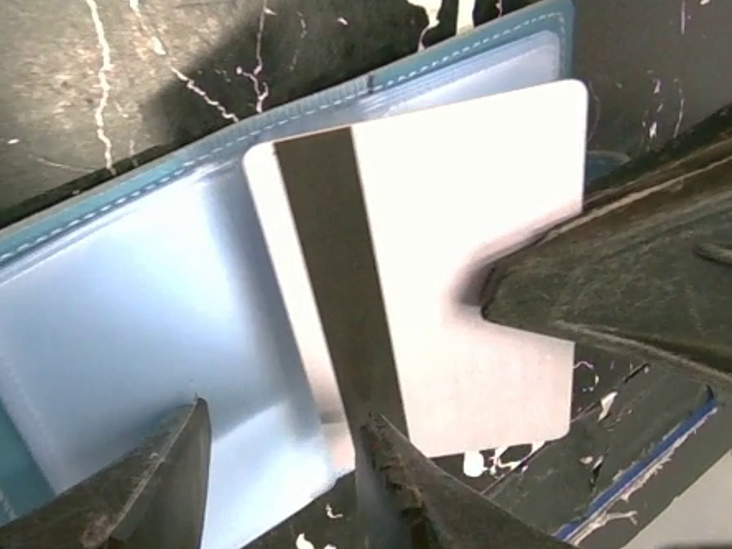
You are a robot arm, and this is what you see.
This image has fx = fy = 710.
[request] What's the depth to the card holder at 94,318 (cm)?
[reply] 12.8 centimetres.
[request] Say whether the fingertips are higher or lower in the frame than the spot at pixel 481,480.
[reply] Higher.
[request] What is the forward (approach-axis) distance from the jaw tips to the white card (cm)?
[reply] 1.4 centimetres.
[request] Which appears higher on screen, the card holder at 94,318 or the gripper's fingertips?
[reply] The card holder at 94,318.
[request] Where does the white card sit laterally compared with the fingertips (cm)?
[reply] Right 3.3 centimetres.
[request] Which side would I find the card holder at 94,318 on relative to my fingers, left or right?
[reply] Left.
